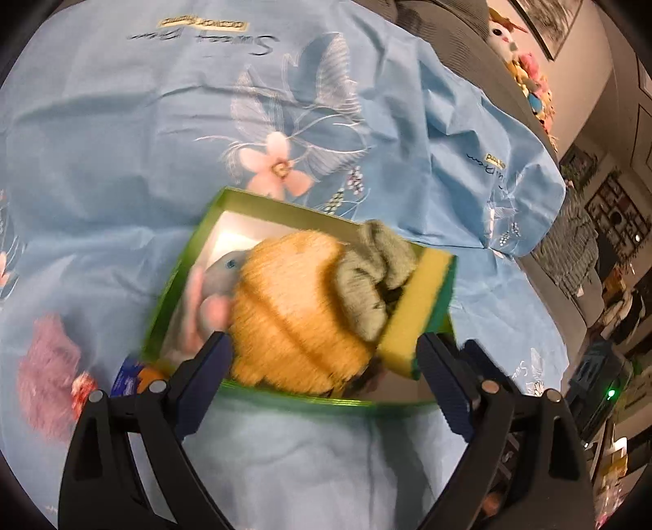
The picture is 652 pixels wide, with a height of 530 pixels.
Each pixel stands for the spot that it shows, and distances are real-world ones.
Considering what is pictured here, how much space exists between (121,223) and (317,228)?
0.25 meters

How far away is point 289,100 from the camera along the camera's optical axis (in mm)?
221

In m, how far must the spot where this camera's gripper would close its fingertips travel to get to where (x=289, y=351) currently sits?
0.03

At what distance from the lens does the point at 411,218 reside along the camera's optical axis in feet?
1.38

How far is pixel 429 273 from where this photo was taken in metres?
0.16

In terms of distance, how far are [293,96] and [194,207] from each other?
0.17 meters

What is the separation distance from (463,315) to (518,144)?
44.7cm

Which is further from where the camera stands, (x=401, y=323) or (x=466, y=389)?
(x=401, y=323)

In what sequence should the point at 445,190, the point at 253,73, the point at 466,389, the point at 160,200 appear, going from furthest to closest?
1. the point at 445,190
2. the point at 160,200
3. the point at 253,73
4. the point at 466,389

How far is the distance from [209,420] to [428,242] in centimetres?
45.6

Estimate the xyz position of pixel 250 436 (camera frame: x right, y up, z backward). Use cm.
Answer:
(-6.5, -14.5, -17.0)

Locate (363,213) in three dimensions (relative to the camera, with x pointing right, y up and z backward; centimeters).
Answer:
(5.8, 8.4, -38.8)

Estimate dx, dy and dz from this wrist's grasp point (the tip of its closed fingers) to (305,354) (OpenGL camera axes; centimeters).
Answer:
(-1.4, -2.2, -2.3)

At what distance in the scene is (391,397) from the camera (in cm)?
23.2

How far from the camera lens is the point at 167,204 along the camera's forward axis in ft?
0.77

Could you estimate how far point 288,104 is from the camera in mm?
223

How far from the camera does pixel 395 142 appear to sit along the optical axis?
11.98 inches

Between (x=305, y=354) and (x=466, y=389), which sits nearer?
(x=466, y=389)

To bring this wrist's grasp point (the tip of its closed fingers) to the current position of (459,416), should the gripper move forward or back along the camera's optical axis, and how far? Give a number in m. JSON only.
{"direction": "back", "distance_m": 0.066}

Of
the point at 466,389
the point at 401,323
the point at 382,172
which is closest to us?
the point at 466,389

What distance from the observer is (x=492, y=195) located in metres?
0.44

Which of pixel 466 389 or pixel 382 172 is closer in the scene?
pixel 466 389

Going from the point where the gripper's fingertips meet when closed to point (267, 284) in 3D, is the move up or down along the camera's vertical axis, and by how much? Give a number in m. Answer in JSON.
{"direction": "up", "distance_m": 0.024}

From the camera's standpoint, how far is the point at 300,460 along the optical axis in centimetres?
16.8

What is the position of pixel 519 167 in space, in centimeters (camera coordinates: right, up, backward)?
(44.4, 22.8, -41.5)

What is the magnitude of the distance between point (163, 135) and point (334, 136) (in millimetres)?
185

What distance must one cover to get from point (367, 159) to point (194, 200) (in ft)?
0.73
